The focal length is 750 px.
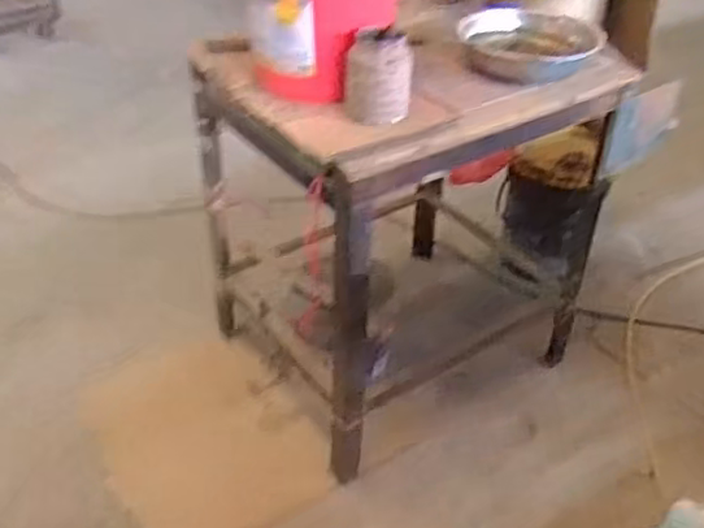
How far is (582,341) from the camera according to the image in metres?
1.86

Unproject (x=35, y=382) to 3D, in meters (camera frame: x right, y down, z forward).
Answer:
(-0.810, 0.304, 1.910)

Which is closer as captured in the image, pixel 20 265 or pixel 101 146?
pixel 20 265

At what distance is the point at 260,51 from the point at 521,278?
1061 mm

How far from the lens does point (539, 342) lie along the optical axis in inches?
74.29

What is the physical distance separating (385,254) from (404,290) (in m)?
0.12

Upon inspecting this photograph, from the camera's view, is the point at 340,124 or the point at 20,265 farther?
the point at 20,265

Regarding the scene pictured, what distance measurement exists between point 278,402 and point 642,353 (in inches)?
37.48

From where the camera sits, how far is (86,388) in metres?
1.72

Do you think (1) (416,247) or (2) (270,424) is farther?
(1) (416,247)

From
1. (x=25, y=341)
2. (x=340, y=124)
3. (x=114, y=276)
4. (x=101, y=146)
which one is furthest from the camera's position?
(x=101, y=146)

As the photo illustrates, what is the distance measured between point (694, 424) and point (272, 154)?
1.23 metres

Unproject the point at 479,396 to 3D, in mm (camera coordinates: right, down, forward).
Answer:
(321, 331, 1870)

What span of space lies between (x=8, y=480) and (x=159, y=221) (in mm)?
919

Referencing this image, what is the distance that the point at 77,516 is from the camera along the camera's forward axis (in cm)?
147.0

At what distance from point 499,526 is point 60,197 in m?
1.67

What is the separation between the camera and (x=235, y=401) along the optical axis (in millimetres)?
1788

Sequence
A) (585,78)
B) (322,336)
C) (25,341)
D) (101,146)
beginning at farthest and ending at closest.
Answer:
(101,146) > (25,341) > (322,336) > (585,78)

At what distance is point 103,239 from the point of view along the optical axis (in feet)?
7.57

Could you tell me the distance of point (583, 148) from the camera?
77.67 inches

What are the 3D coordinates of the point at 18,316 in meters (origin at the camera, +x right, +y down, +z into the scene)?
(-0.924, 0.146, 2.069)

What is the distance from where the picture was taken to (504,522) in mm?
1537

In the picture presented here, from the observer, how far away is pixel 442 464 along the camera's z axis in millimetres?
1588
